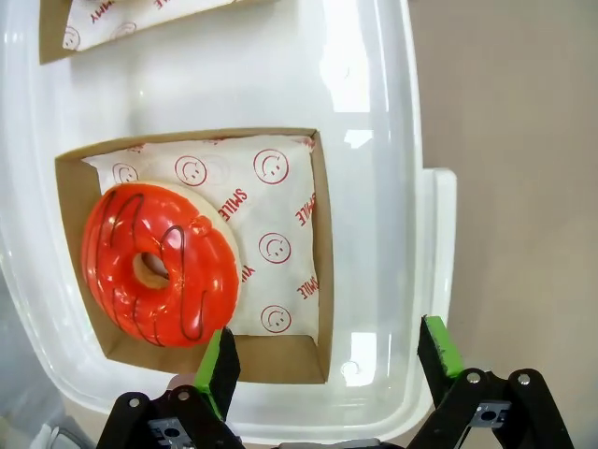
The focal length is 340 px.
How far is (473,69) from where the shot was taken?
151mm

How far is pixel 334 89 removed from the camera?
0.519 ft

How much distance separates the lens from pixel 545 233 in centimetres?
17.8

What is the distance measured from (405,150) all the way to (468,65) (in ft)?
0.210

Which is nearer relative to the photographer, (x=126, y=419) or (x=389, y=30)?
(x=126, y=419)

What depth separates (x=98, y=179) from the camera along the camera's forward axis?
6.75 inches

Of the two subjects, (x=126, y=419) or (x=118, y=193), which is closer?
(x=126, y=419)

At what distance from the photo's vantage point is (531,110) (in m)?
0.158

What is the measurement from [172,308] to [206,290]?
0.022 meters

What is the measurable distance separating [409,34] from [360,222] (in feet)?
0.331

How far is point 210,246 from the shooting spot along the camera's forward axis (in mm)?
159

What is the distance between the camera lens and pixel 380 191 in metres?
0.169

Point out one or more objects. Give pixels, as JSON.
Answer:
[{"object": "box", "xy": [321, 282]}]

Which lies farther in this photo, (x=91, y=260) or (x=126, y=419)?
(x=91, y=260)

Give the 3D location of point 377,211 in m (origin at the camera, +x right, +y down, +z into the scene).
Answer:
(0.045, -0.010, 0.172)

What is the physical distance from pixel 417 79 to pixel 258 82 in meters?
0.080

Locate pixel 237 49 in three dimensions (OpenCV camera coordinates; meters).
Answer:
(-0.027, -0.092, 0.153)

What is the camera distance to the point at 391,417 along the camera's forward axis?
19.7cm
